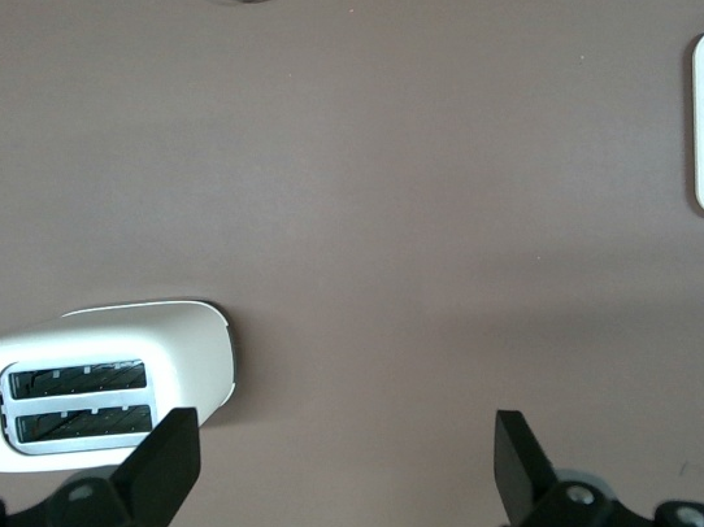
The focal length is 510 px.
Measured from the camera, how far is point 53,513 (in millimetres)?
103

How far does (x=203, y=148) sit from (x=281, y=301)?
207mm

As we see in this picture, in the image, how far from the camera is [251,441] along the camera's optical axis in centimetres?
63.6

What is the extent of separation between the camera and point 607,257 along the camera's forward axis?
0.584m

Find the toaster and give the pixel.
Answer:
(100,380)

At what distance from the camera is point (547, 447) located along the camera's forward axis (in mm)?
608

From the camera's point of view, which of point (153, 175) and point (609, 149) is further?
point (153, 175)

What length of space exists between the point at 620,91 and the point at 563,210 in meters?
0.155

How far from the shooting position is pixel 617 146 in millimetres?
573

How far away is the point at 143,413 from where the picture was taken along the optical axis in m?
0.506

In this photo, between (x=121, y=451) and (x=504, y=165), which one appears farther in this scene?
(x=504, y=165)

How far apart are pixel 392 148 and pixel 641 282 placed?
0.337 metres

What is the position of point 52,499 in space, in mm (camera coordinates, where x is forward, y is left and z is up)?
(108, 62, -49)

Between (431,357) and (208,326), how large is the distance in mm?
263

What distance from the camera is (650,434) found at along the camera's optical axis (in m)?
0.597

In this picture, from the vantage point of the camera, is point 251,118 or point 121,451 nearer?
point 121,451

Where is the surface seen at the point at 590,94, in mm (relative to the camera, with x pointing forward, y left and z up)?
(571, -281, 200)

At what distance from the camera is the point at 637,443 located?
23.59 inches
